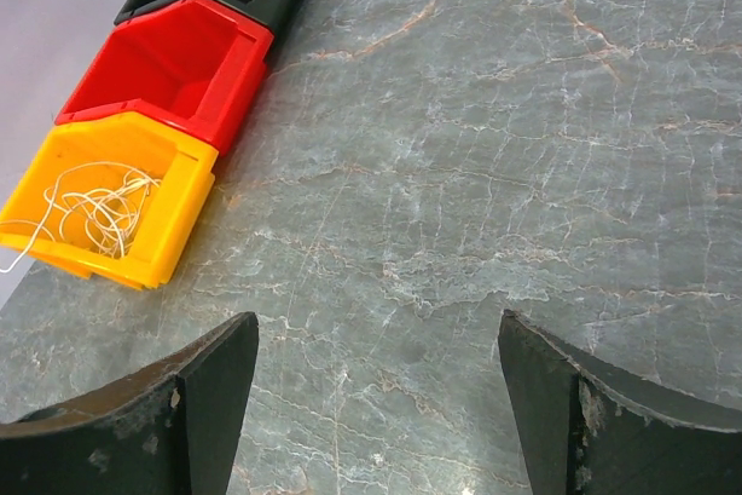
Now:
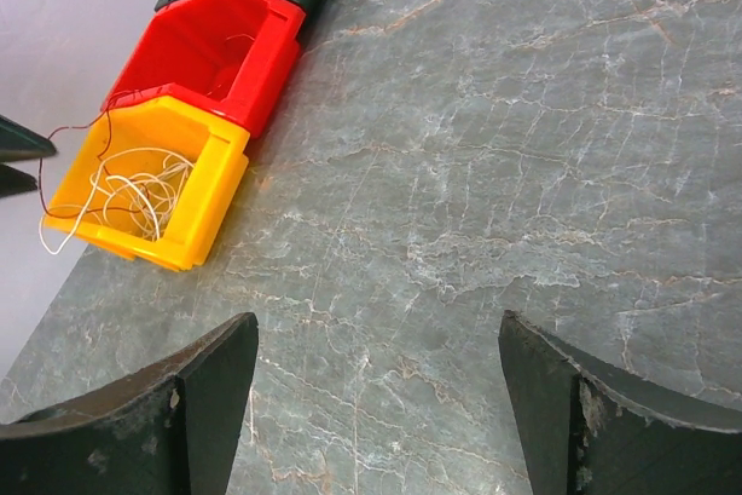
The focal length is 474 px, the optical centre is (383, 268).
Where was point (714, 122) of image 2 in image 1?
[661, 153]
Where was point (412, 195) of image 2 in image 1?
[386, 214]
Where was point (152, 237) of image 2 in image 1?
[112, 255]
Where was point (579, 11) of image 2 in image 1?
[538, 48]
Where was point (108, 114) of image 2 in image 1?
[64, 127]
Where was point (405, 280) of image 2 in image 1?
[382, 296]
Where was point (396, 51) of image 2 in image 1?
[366, 76]
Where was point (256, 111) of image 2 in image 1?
[225, 130]
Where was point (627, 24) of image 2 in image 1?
[582, 63]
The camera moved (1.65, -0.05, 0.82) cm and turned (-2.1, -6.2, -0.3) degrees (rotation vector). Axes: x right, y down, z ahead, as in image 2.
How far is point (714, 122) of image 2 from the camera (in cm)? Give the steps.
Match in image 1: (661, 153)
Lens distortion: small
Without the rotation = (661, 153) rotated by (2.1, 6.2, 0.3) degrees = (739, 127)
Parallax in x = 739 - 714 = 25 px
Pixels from centre = 739 - 383 = 356 px
Depth = (focal length * move right - pixels from centre * move ahead) / parallax = (474 * 1.65 - 356 * 0.82) / 25 = (782.1 - 291.92) / 25 = 490.18 / 25 = 19.6 cm
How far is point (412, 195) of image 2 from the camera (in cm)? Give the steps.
Match in image 1: (386, 214)
Lens distortion: small
Without the rotation = (386, 214) rotated by (2.1, 6.2, 0.3) degrees = (438, 196)
Parallax in x = 438 - 412 = 26 px
Pixels from centre = 438 - 383 = 55 px
Depth = (focal length * move right - pixels from centre * move ahead) / parallax = (474 * 1.65 - 55 * 0.82) / 26 = (782.1 - 45.1) / 26 = 737 / 26 = 28.3 cm
